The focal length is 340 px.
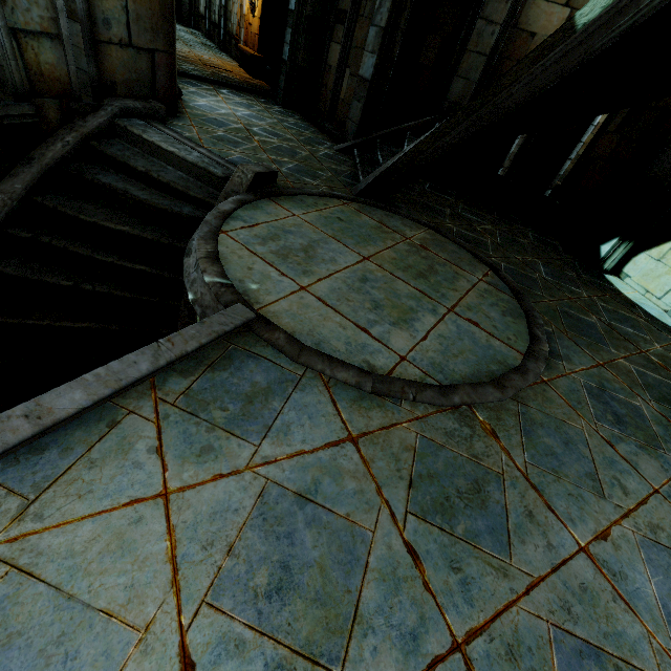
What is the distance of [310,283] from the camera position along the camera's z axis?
2.91 m

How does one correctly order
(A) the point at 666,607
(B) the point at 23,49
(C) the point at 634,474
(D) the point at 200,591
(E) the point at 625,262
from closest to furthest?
(D) the point at 200,591 → (A) the point at 666,607 → (C) the point at 634,474 → (B) the point at 23,49 → (E) the point at 625,262

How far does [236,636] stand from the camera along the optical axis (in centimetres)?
117

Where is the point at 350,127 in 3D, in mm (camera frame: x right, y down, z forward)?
(300, -4102, 6613)

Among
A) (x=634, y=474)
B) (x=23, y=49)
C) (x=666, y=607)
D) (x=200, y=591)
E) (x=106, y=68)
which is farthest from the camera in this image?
(x=106, y=68)

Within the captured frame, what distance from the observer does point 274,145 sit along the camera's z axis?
5691mm

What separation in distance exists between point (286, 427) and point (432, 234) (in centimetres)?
371

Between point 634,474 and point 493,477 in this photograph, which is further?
point 634,474

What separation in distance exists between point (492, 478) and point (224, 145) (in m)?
5.41

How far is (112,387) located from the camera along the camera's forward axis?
5.39 ft

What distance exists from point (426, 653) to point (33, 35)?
611 cm

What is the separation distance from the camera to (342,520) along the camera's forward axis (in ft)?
5.07

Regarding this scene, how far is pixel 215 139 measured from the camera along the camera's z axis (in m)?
5.06

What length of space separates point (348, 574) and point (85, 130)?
5501 millimetres

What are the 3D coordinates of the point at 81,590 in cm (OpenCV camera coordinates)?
(-87, 87, 115)

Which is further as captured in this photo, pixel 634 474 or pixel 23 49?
pixel 23 49

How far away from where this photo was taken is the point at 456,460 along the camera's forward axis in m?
1.96

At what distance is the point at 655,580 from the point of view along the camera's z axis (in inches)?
68.7

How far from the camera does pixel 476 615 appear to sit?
1.41 m

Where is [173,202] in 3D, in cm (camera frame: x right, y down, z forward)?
(-197, -161, 408)

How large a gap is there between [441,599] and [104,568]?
133cm

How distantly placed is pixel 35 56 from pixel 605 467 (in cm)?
658

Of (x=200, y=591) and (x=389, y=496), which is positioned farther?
(x=389, y=496)
